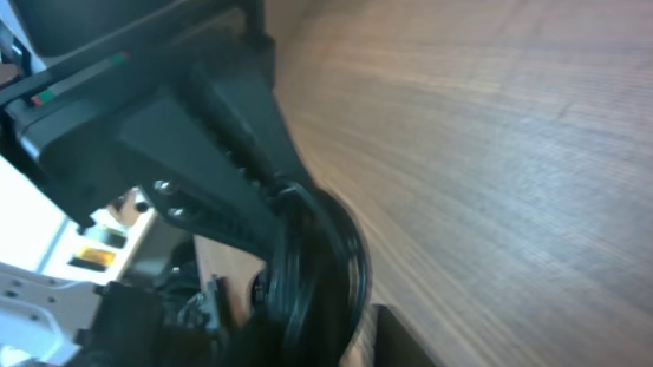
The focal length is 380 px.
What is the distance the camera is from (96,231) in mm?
1972

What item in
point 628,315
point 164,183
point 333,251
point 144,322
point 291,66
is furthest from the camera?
point 291,66

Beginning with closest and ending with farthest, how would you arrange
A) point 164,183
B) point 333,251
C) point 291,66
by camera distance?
1. point 333,251
2. point 164,183
3. point 291,66

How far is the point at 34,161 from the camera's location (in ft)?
0.33

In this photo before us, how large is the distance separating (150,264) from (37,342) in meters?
2.02

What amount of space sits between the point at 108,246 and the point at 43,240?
1.181ft

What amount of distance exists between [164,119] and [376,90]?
0.37 metres

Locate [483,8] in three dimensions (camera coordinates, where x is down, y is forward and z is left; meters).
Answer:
(-0.166, 0.360, -0.149)

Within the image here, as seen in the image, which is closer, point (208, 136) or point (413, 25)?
point (208, 136)

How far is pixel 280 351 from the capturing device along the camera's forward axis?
86mm

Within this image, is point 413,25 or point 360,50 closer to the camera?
point 413,25

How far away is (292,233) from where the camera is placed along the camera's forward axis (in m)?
0.10

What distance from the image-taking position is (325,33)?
0.69m

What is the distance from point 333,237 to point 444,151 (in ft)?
0.81

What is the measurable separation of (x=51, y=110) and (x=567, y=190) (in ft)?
0.82

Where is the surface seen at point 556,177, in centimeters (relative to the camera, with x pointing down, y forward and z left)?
(-0.4, 23.3, -14.1)

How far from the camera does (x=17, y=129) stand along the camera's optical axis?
10.1cm

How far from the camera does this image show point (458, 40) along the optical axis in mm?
370

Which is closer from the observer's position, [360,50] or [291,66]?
[360,50]

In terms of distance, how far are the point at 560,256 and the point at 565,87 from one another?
118mm

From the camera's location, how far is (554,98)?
0.26 metres

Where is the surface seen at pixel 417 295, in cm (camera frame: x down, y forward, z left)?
(8.2, 27.8, -6.6)

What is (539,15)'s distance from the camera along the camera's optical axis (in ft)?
0.99
